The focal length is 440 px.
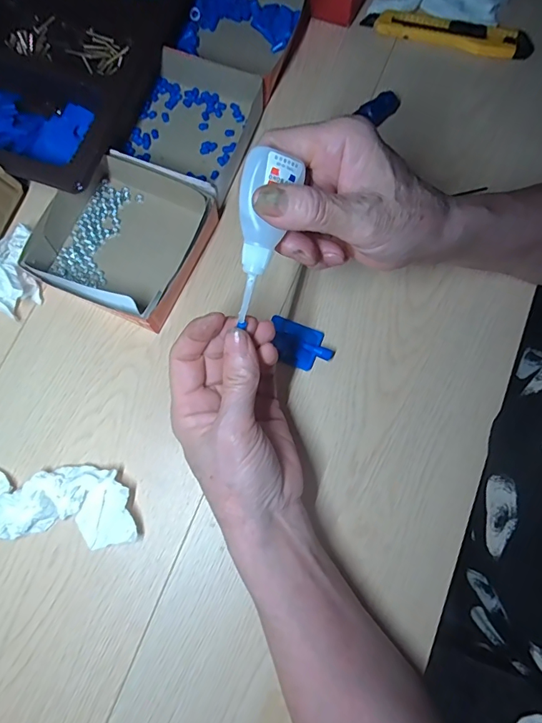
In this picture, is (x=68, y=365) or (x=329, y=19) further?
(x=329, y=19)

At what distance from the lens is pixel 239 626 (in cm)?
32.0

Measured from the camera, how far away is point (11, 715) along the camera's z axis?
0.998ft

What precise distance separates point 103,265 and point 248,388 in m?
0.200

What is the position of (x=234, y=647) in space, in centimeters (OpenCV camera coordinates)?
(-2.6, 20.5, 31.7)

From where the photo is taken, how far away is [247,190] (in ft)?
0.791

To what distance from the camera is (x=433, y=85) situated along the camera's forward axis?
0.426m

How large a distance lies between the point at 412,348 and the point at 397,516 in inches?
5.29

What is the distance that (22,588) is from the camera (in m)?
0.323

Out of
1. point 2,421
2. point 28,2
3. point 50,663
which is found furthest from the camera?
point 28,2

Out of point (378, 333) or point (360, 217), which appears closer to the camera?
point (360, 217)

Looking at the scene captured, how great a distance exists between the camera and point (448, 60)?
1.403 ft

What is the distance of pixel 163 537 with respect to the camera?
0.331 meters

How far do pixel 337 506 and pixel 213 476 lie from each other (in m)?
0.119

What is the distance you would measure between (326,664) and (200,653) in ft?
0.339

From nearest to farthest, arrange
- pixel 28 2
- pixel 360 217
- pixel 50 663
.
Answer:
pixel 360 217 → pixel 50 663 → pixel 28 2

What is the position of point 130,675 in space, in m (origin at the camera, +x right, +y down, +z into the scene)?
(-0.098, 0.220, 0.310)

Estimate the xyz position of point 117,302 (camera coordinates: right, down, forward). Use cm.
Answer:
(-12.0, -4.6, 34.4)

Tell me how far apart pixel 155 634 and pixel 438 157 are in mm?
466

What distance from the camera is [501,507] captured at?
0.938ft

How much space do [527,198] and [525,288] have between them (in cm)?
9.8

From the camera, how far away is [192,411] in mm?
289

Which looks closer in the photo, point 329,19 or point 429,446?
point 429,446
